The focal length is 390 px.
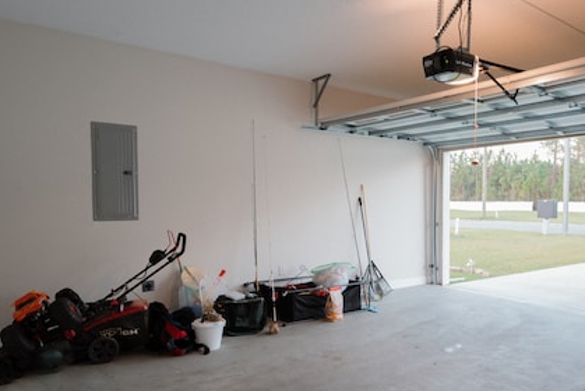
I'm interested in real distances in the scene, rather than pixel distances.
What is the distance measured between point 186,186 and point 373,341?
8.72 ft

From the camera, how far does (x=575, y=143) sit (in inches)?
727

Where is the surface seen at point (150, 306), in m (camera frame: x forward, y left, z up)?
(3.89, 1.43, -1.09)

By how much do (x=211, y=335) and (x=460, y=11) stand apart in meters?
3.74

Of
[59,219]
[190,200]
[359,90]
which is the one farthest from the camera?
[359,90]

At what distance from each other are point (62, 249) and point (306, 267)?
10.2 ft

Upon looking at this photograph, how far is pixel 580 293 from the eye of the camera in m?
6.54

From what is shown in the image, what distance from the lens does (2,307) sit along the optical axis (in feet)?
11.7

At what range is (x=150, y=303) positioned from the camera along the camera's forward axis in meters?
4.13

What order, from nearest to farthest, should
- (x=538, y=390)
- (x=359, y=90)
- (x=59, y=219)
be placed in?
1. (x=538, y=390)
2. (x=59, y=219)
3. (x=359, y=90)

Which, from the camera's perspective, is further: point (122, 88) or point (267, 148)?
point (267, 148)

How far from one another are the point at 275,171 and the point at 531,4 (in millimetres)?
3257

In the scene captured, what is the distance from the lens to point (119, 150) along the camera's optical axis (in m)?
4.09

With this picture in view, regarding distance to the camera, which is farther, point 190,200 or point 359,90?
point 359,90

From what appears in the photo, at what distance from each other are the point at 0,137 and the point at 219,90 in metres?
2.36

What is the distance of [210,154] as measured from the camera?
15.5 ft

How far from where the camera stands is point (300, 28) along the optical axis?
376 cm

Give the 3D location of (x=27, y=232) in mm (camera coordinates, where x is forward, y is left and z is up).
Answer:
(3646, 2555, -349)

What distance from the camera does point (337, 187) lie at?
5940mm

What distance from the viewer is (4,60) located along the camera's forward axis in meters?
3.48

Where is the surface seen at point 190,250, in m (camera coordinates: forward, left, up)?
(4.59, 1.21, -0.64)

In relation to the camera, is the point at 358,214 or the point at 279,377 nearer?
the point at 279,377

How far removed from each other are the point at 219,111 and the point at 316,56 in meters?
1.35
